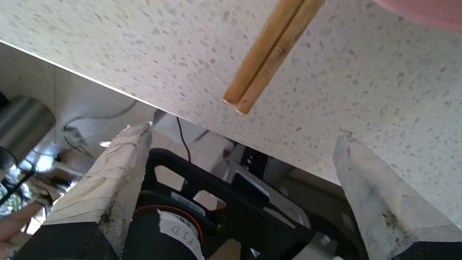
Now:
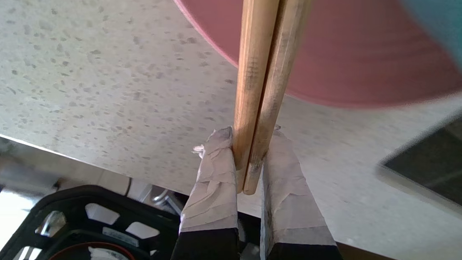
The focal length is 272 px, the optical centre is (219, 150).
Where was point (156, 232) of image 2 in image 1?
[223, 205]
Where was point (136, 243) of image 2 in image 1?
[203, 213]
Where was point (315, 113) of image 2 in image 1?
[444, 31]
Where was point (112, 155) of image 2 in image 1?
[189, 99]
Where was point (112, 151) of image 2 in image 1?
[189, 93]
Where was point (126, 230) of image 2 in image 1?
[193, 198]
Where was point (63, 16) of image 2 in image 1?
out of view
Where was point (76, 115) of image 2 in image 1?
[157, 47]
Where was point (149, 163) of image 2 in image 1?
[228, 109]
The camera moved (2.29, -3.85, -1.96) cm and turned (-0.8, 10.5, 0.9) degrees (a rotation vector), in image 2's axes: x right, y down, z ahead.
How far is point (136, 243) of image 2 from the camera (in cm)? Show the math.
Same point in image 1: (203, 213)
Lens distortion: small
Corrected for the turn = (203, 213) rotated by (0.8, -10.5, -0.9) degrees = (153, 211)
Parallax in y = 211 − 243 = -32 px
Pixels from centre = 211 − 150 = 61 px
Depth = (focal length × move down − pixels from centre × move ahead) ÷ parallax = (272 × (-3.85) − 61 × (-1.96)) ÷ (-32) = (-1047.2 − (-119.56)) ÷ (-32) = -927.64 ÷ (-32) = 29.0 cm
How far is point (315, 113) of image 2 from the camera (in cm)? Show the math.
Same point in image 1: (444, 31)
Lens distortion: small
Corrected for the turn = (444, 31) rotated by (0.8, -10.5, -0.9) degrees = (370, 38)
Parallax in y = 38 − 113 = -75 px
Pixels from centre = 38 − 150 = -112 px
Depth = (focal length × move down − pixels from centre × move ahead) ÷ parallax = (272 × (-3.85) − (-112) × (-1.96)) ÷ (-75) = (-1047.2 − 219.52) ÷ (-75) = -1266.72 ÷ (-75) = 16.9 cm
